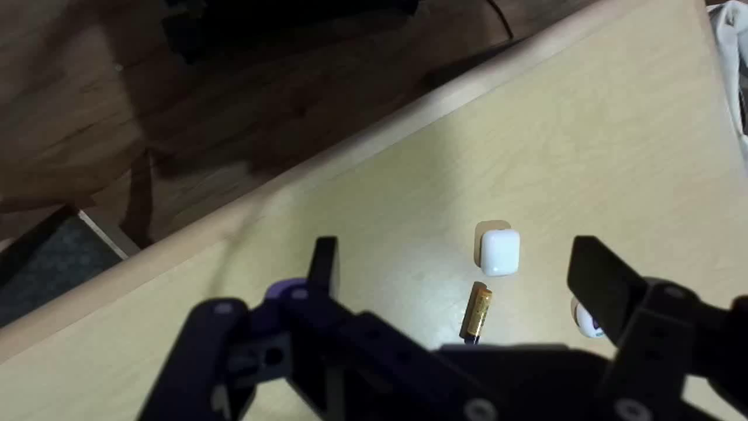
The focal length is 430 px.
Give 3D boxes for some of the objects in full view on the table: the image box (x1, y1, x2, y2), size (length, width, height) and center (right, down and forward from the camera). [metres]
- white round object: [480, 229, 520, 277], [0.051, 0.040, 0.020], [0.141, 0.046, 0.484] m

